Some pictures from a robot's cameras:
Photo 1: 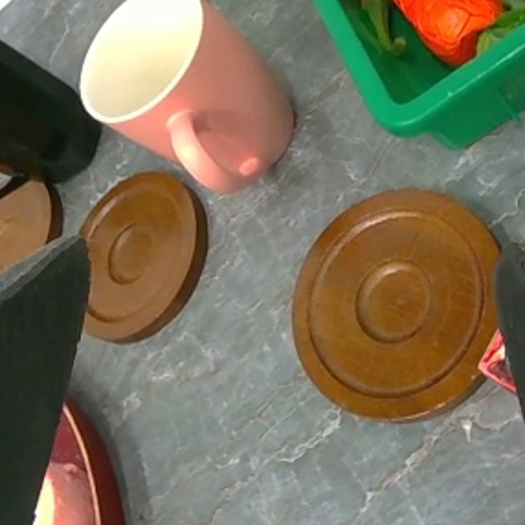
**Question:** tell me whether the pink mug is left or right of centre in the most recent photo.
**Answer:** left

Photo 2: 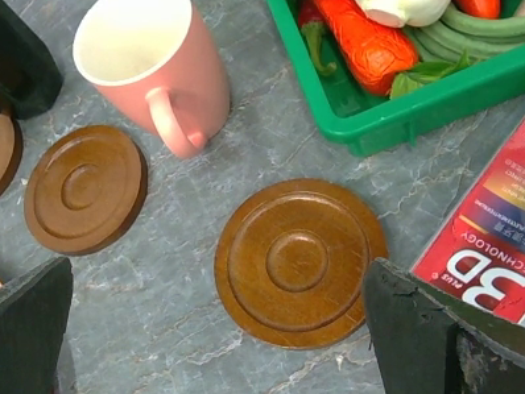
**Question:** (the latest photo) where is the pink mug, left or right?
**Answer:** left

